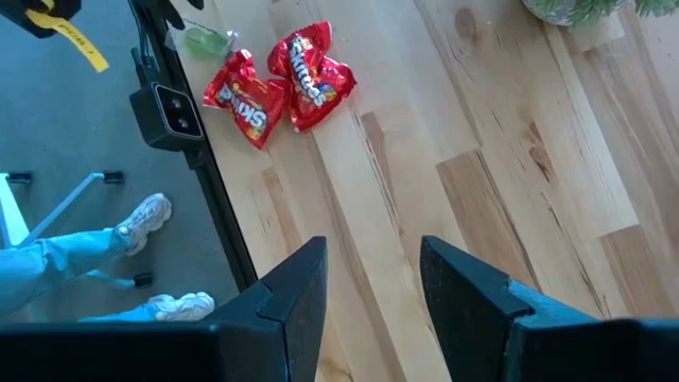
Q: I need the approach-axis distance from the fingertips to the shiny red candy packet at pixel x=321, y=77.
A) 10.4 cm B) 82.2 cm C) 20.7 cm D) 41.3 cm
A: C
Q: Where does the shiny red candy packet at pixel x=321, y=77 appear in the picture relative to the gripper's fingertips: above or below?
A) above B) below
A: A
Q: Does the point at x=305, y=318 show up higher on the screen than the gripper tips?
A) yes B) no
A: B
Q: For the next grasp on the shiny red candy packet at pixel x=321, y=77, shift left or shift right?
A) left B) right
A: A
